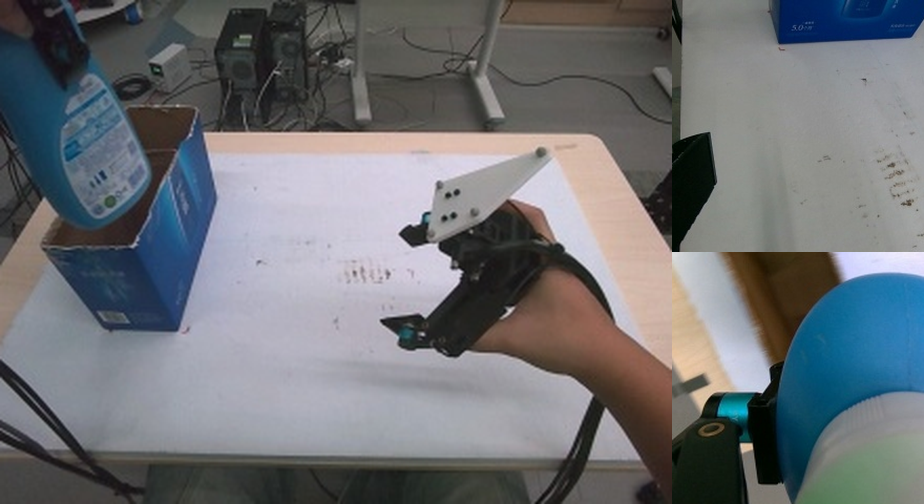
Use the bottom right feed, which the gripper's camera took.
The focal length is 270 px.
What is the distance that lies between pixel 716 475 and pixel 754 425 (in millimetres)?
32

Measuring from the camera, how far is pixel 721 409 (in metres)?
0.10

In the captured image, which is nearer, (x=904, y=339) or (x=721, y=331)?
(x=904, y=339)

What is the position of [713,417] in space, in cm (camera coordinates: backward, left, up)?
(-10.3, 2.9, -1.4)

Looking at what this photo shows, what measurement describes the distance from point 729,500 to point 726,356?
0.43 m

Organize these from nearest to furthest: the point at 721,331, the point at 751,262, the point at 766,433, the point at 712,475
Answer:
the point at 712,475, the point at 766,433, the point at 751,262, the point at 721,331

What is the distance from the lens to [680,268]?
0.45 m

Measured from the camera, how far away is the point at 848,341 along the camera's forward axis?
0.08m

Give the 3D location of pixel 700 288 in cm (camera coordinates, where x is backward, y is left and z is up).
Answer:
(-45.3, 14.9, 13.9)

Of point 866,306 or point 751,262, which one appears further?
point 751,262

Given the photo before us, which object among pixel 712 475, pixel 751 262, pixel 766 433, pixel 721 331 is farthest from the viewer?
pixel 721 331

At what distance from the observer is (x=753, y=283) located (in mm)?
349

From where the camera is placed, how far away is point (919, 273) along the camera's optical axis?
380 mm

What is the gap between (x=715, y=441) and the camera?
83 millimetres

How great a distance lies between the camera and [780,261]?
41.1cm

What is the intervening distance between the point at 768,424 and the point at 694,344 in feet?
1.38

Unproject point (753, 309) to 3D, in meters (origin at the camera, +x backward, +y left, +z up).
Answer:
(-0.310, 0.047, 0.075)

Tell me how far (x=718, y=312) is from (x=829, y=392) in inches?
16.25

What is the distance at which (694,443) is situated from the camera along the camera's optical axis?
82mm

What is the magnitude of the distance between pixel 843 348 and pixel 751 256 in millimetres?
348

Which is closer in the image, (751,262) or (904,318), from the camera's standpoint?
(904,318)

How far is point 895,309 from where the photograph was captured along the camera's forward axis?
8.0cm

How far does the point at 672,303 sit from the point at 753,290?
19.6cm
